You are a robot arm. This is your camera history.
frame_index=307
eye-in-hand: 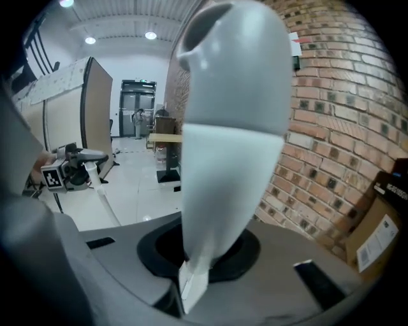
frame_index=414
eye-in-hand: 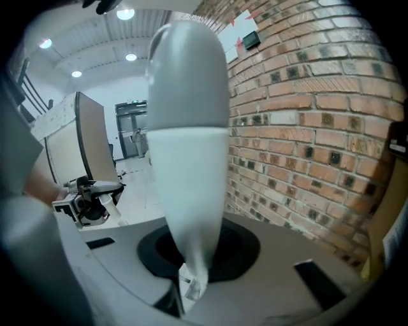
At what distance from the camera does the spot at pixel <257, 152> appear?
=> about 44cm
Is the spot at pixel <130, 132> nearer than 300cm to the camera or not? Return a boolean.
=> false
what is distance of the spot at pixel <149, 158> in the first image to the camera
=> about 235cm
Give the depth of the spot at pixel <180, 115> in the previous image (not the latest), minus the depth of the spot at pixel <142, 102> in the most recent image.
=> -268cm
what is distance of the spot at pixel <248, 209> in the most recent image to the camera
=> about 56cm
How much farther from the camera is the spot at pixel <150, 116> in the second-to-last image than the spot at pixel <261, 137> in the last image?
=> 422cm
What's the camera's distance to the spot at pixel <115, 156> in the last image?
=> about 434cm
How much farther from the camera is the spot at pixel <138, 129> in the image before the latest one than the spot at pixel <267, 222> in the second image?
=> 387cm
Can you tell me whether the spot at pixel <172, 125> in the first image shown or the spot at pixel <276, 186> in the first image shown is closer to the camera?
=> the spot at pixel <276, 186> in the first image shown
